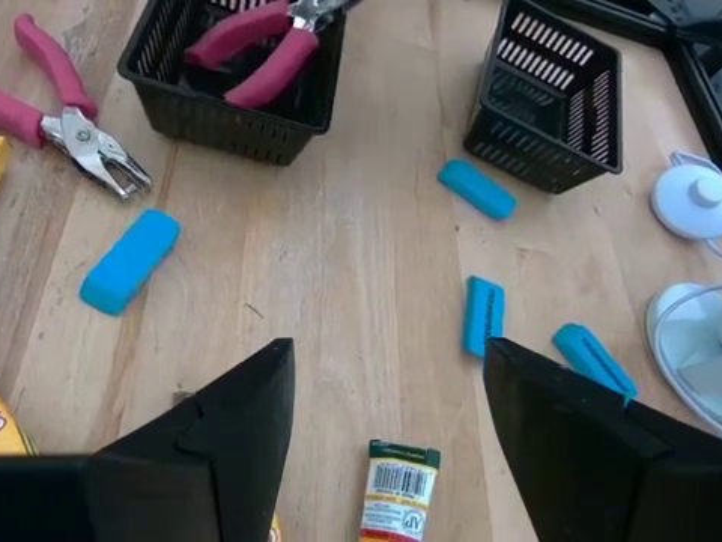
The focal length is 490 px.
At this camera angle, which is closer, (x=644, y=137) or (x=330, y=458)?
(x=330, y=458)

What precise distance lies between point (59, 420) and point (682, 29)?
69.3 centimetres

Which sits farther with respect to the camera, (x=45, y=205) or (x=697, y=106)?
(x=697, y=106)

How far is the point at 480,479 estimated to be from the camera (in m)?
0.266

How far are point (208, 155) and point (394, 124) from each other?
145 millimetres

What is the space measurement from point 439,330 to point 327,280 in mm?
76

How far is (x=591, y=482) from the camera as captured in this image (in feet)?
0.226

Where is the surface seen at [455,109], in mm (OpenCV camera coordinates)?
(77, -132, 401)

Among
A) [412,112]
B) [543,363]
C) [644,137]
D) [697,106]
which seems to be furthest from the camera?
[697,106]

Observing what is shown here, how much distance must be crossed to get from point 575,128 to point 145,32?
33.6 centimetres

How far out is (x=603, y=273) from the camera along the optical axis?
37.1 centimetres

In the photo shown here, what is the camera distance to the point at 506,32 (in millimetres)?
426

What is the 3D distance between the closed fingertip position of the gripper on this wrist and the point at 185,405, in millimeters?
50

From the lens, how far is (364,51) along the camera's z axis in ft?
1.300

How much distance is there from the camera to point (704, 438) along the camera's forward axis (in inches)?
2.53

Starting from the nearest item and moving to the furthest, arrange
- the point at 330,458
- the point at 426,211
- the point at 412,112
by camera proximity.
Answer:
the point at 330,458, the point at 426,211, the point at 412,112

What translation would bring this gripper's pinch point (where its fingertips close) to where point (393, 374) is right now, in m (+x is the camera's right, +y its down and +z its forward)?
(0.012, 0.040, 0.167)

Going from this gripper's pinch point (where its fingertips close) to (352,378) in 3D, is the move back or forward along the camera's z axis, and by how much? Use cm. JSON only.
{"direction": "forward", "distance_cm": 15.8}

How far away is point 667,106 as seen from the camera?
521 mm

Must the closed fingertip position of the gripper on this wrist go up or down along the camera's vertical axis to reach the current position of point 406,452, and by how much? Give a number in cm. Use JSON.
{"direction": "down", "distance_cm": 6.9}

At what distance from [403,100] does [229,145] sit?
15.7 cm

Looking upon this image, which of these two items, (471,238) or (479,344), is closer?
(479,344)

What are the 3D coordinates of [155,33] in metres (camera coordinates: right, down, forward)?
(-0.118, -0.136, 0.273)

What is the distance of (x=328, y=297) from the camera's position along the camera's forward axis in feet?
0.932

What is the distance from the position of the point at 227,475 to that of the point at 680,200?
0.454m

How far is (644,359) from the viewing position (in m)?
0.345

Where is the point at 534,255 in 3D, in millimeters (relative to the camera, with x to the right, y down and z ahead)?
(126, -11, 357)
